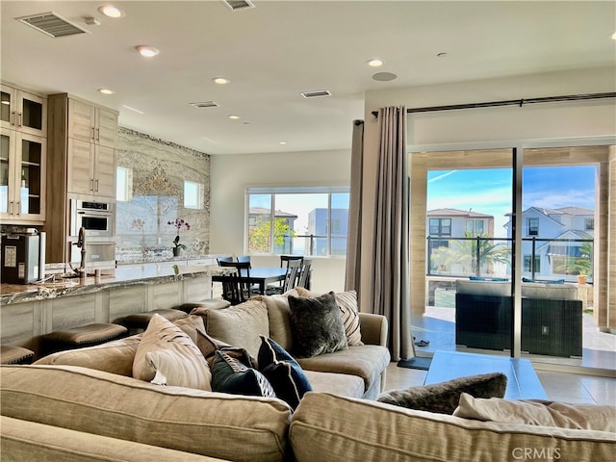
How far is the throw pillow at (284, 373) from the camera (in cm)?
141.2
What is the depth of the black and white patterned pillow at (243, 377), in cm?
130.3
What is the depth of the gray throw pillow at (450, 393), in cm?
118.5
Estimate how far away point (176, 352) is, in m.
1.417
